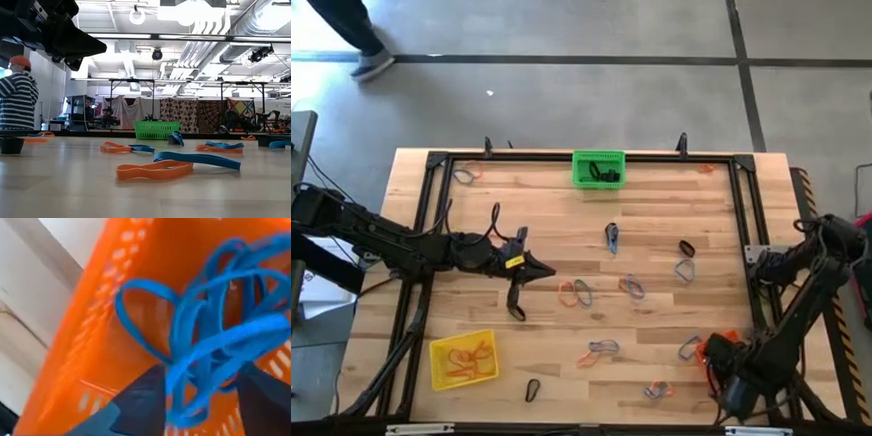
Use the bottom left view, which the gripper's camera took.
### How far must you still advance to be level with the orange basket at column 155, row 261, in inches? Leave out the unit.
1.9

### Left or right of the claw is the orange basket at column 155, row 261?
left

